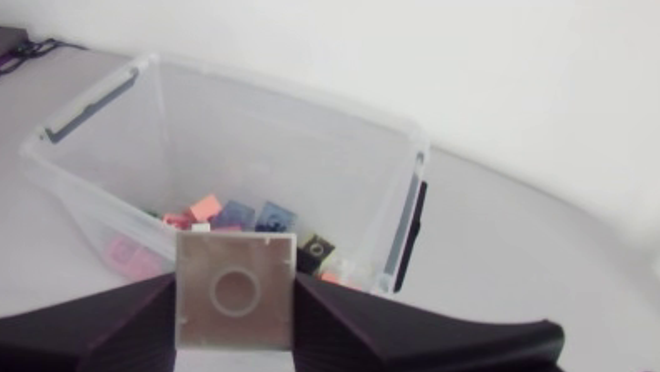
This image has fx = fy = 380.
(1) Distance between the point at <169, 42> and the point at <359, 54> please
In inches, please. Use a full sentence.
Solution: The direct distance between the point at <169, 42> and the point at <359, 54> works out to 14.2 inches.
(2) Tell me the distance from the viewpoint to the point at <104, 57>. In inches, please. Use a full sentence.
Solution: The distance between the lens and the point at <104, 57> is 26.2 inches.
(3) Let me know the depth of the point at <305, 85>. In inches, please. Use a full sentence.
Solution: From the viewpoint of this photo, the point at <305, 85> is 24.0 inches away.
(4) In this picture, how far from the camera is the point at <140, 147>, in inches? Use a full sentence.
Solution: The depth of the point at <140, 147> is 14.2 inches.
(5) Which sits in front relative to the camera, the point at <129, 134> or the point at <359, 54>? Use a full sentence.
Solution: Of the two, the point at <129, 134> and the point at <359, 54>, the one nearest the camera is the point at <129, 134>.
